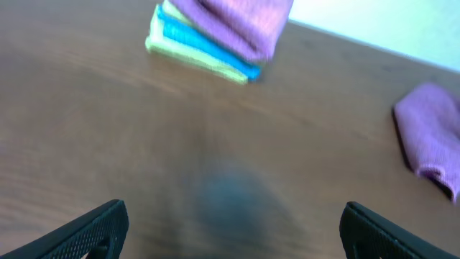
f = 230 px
[request] Looking at this frame, how far are the fingertips from the pale green cloth located at column 160, row 44?
1) 7.8 in
2) 11.3 in
3) 3.8 in
4) 5.4 in
[reply] 2
[request] What move in the gripper's own frame would carry the fingertips to the blue cloth located at column 177, row 32?
1) 2.8 in right; 2.1 in down; 10.5 in forward
2) 2.8 in left; 2.1 in down; 10.5 in forward
3) 2.8 in left; 2.1 in up; 10.5 in forward
4) 2.8 in right; 2.1 in up; 10.5 in forward
[reply] 3
